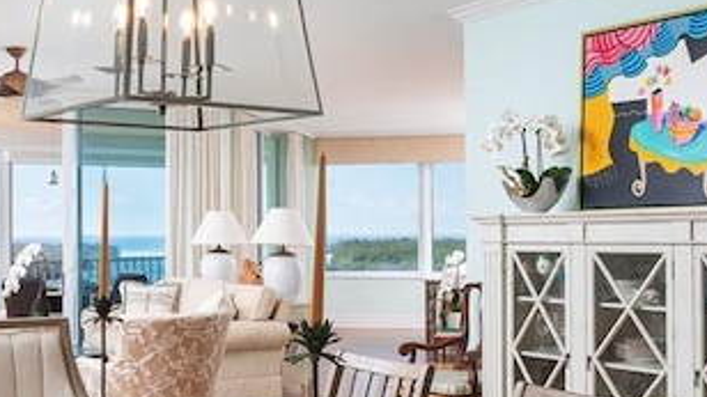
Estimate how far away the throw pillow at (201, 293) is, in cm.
714.8
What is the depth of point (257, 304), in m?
6.574
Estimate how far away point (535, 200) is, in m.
4.516
